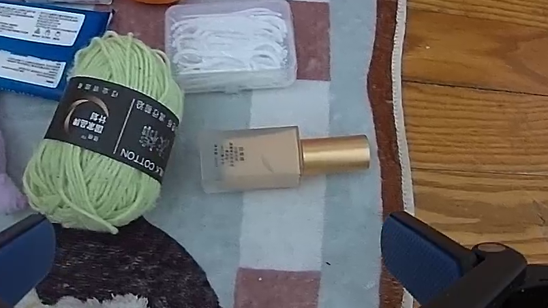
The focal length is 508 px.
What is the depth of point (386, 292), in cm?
30.9
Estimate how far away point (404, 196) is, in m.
0.333
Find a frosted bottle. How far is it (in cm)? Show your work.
Pixel: (255, 160)
Opposite edges: (200, 161), (372, 153)
Apparent span = sqrt((372 - 200)**2 + (161 - 153)**2) = 172 px
Actual span ~ 11.0 cm
Depth = focal length * actual span / apparent span = 508 * 11.0 / 172 = 32.5 cm
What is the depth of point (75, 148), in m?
0.286
